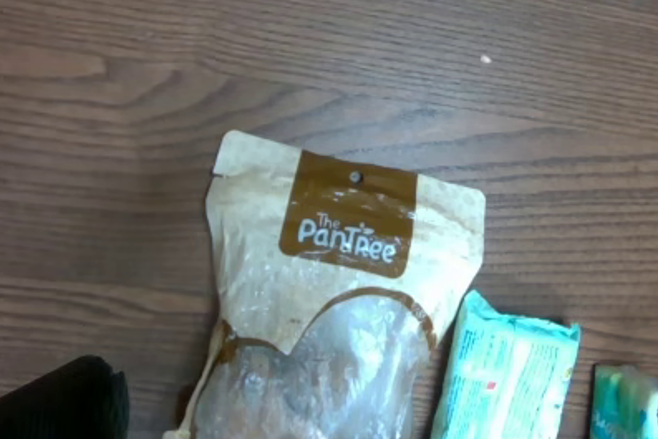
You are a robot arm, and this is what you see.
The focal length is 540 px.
- If a detector's box for the teal packet at (512, 358) landed squarely on the PanTree snack pouch at (350, 239), is the box displaced to the right or left of where it belongs?
= left
- Going straight to the teal packet at (512, 358) from the PanTree snack pouch at (350, 239), does the wrist move toward the image's left or right side?
= right
